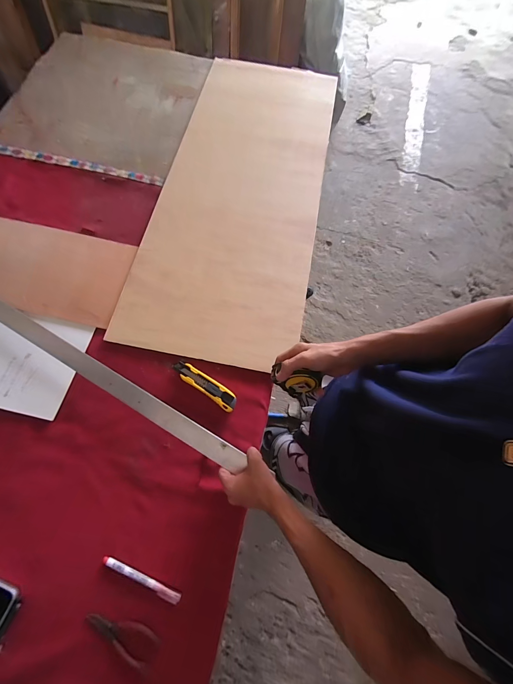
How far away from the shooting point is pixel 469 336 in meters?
0.37

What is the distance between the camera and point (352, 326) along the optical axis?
1.51 meters

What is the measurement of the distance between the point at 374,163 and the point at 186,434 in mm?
2163

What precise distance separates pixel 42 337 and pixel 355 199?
72.72 inches

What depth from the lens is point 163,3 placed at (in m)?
1.37

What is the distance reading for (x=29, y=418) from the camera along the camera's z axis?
54.8 centimetres

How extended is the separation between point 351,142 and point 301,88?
130.2 centimetres

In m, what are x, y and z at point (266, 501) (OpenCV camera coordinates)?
(0.015, 0.244, 0.443)

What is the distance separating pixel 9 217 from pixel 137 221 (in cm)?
29.8

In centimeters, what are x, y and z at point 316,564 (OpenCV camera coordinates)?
(7.6, 28.2, 36.6)

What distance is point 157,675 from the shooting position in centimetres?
42.8

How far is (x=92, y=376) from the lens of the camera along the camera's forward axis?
1.821 feet

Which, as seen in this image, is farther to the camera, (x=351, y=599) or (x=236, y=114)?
(x=236, y=114)

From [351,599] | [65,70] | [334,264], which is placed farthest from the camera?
[334,264]

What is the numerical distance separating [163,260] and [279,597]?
132.4 cm

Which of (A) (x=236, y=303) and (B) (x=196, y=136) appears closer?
(A) (x=236, y=303)

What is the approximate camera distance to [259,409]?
22.40 inches

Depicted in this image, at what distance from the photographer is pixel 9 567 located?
1.556 ft

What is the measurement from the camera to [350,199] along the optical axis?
5.942 feet

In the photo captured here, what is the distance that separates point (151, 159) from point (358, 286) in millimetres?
1203

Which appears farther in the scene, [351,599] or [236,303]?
[236,303]

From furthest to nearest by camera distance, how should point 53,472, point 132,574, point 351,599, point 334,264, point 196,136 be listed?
point 334,264 → point 196,136 → point 53,472 → point 132,574 → point 351,599

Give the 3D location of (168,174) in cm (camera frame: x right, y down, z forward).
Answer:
(-23.0, -43.9, 75.6)
